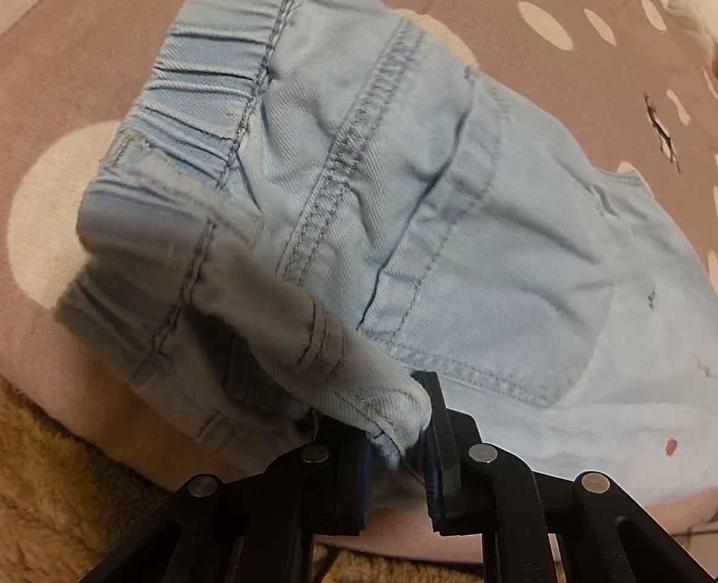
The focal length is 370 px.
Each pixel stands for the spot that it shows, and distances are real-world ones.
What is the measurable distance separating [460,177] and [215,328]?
0.087 meters

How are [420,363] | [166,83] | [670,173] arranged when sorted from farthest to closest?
[670,173] > [420,363] > [166,83]

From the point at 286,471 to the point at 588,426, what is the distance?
0.153 meters

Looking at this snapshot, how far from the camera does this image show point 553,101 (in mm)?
209

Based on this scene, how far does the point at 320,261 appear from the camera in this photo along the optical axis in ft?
0.348

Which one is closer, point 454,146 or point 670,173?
point 454,146

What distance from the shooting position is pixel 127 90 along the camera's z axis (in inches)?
4.44

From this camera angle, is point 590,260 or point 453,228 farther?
point 590,260

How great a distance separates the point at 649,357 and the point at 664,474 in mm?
93

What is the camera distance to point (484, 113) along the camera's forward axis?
116 mm

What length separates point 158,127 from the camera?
9.0cm

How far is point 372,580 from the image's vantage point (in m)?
0.151

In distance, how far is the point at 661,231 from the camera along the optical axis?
7.31 inches

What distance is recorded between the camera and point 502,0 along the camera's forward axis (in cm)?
23.2

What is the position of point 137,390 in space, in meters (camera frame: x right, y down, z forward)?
(-0.068, 0.030, 0.095)

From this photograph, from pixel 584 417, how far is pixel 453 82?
0.528 feet

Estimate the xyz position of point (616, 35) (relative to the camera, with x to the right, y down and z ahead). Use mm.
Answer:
(357, -372, 337)

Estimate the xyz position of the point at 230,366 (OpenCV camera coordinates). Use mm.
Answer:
(-37, 21, 100)

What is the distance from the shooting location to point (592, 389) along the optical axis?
152mm

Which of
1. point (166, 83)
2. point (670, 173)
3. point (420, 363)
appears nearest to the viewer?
point (166, 83)

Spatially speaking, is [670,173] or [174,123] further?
[670,173]

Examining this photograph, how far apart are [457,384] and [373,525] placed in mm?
72

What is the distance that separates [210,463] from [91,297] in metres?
0.066
